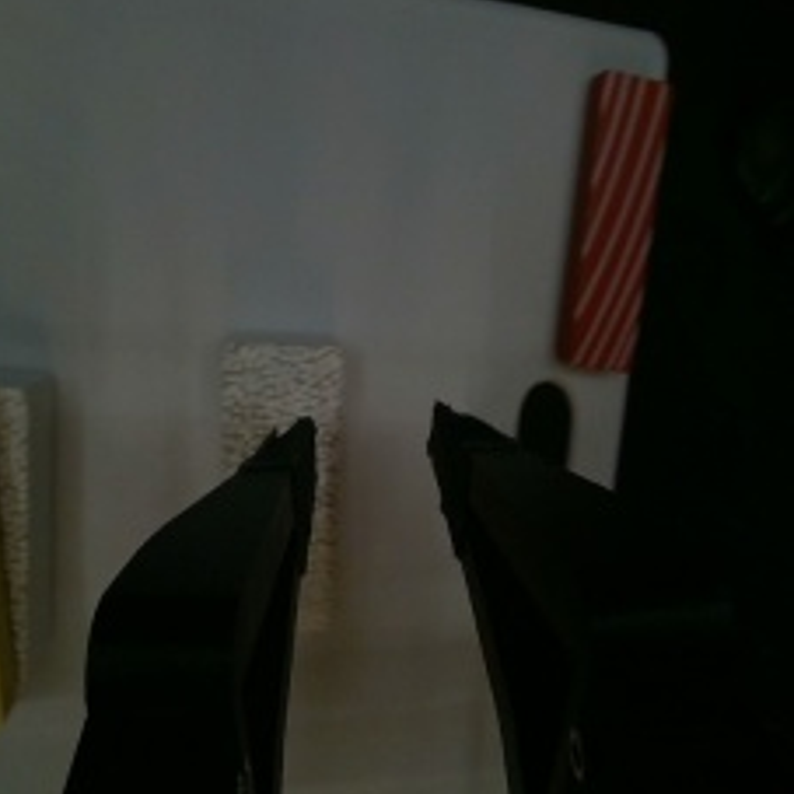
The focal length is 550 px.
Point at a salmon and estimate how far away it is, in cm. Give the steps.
Pixel: (617, 218)
Edges: (571, 217), (651, 228)
Size in pixels = sqrt((651 - 571)**2 + (228 - 217)**2) = 81 px
Real size ~ 3.1 cm
Distance = focal length * real size / size in pixels = 550 * 3.1 / 81 = 21.0 cm
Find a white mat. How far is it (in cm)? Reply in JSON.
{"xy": [250, 138], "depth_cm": 18.9}
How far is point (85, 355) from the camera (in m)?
0.191
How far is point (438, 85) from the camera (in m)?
0.195
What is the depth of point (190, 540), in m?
0.087
